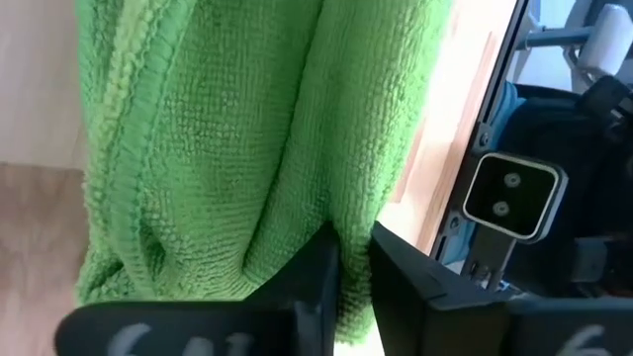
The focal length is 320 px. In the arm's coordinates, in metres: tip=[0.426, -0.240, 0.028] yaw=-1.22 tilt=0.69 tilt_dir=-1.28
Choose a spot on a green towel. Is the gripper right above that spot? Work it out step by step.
Green towel: pixel (253, 95)
Going straight down, the gripper lands at: (317, 218)
Offset right in the image ≈ -0.023 m
Offset up in the image ≈ 0.048 m
Image right, in the arm's axes = (cos(yaw), sin(yaw)) = (cos(-1.22), sin(-1.22)) = (0.344, -0.939)
Image up, in the arm's axes = (-sin(yaw), cos(yaw)) = (0.939, 0.344)
Move = offset right * image right + offset up * image up = -0.023 * (0.344, -0.939) + 0.048 * (0.939, 0.344) = (0.037, 0.038) m
Target = tip + move = (0.426, -0.240) + (0.037, 0.038) = (0.463, -0.202) m
Distance to move = sqrt(0.037^2 + 0.038^2) = 0.053 m
Lined up (within 0.02 m)? 0.053 >= 0.02, so no
